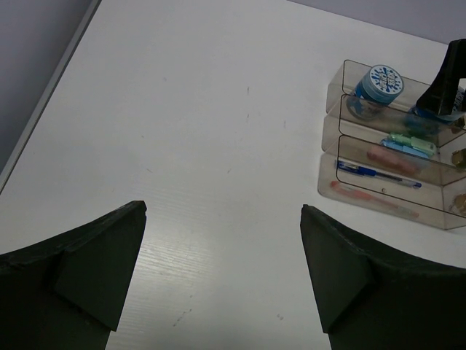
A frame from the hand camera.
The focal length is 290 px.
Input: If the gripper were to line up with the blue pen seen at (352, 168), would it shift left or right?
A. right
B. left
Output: A
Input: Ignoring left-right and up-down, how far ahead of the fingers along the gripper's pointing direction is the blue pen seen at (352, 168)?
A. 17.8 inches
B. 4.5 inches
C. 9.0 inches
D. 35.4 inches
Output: C
